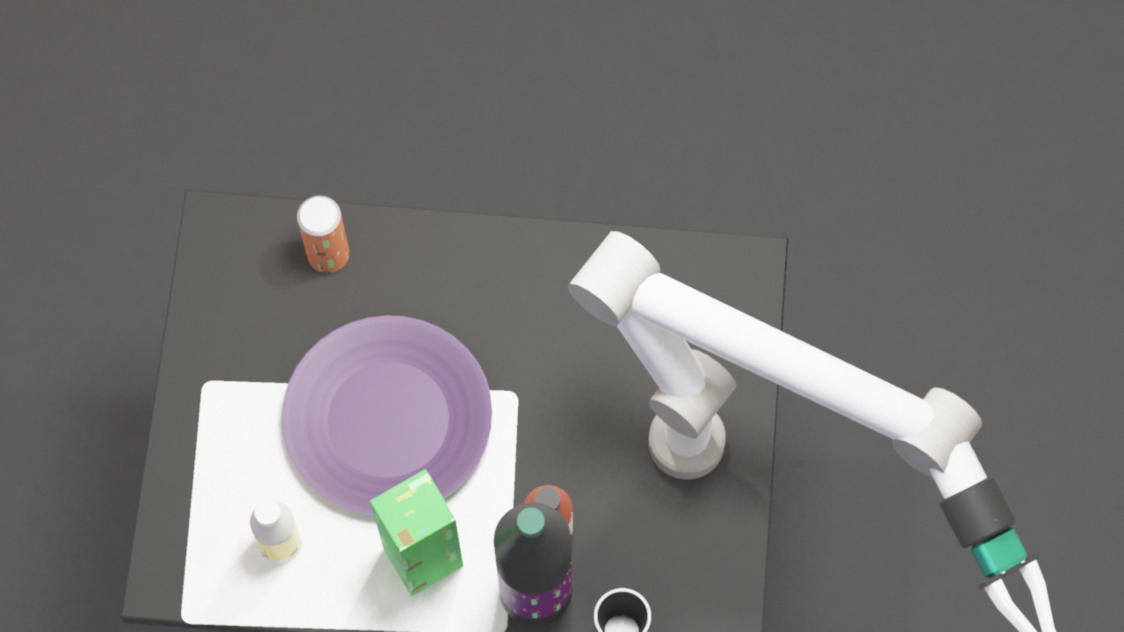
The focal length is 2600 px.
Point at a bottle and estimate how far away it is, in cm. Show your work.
Location: (533, 563)
Edges: (496, 564), (571, 564)
Span in the image = 571 - 496 = 75 px
Physical span: about 8.5 cm
Distance = focal length * physical span / span in the image = 2600 * 8.5 / 75 = 294.7 cm
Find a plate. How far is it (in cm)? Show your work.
Location: (385, 411)
Edges: (284, 436), (488, 388)
Span in the image = sqrt((488 - 284)^2 + (436 - 388)^2) = 210 px
Physical span: about 25.8 cm
Distance = focal length * physical span / span in the image = 2600 * 25.8 / 210 = 319.4 cm
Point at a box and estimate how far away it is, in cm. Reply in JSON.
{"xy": [418, 532], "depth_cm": 295.9}
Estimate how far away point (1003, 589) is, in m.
2.925
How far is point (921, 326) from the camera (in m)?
4.129
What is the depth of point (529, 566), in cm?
290.2
